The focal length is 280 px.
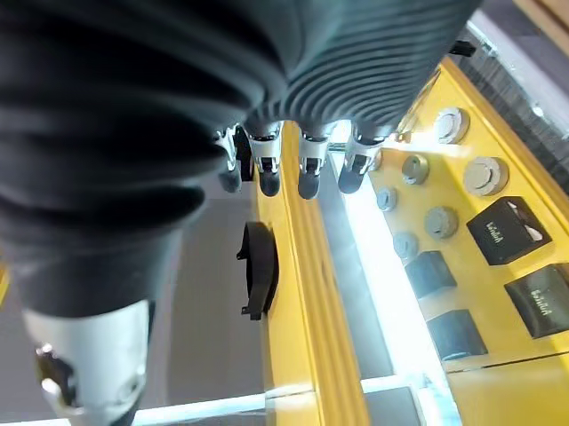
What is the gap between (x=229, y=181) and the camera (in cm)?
16.4

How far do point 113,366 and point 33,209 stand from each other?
5.6 cm

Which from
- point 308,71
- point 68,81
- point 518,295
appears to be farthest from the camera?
point 518,295

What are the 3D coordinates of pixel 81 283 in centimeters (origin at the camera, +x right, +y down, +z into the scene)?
(-4.9, 1.5, 7.1)

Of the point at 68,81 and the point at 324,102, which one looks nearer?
the point at 68,81

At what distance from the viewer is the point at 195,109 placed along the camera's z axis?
0.06m

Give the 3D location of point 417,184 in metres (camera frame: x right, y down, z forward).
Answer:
(0.424, -0.122, 0.816)

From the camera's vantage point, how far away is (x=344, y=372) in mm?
325

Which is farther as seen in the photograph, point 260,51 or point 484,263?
point 484,263

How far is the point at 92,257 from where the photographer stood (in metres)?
0.07

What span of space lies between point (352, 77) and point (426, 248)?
81.0cm

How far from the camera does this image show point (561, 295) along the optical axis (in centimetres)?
45.4

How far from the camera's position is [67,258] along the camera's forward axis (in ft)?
0.22

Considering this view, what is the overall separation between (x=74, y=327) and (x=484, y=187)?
0.73 meters

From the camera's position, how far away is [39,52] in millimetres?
45

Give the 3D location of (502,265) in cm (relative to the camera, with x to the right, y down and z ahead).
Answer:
(46.5, 8.1, 56.3)

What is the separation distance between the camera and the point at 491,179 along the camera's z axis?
577mm

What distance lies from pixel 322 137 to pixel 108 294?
0.12 m

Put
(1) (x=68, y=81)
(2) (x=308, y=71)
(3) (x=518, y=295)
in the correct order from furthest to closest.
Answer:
(3) (x=518, y=295)
(2) (x=308, y=71)
(1) (x=68, y=81)

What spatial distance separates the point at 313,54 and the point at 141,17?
1.54 inches

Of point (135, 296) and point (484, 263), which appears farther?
point (484, 263)

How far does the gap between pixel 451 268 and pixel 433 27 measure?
0.77m

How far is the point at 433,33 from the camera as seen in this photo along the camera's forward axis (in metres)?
0.07
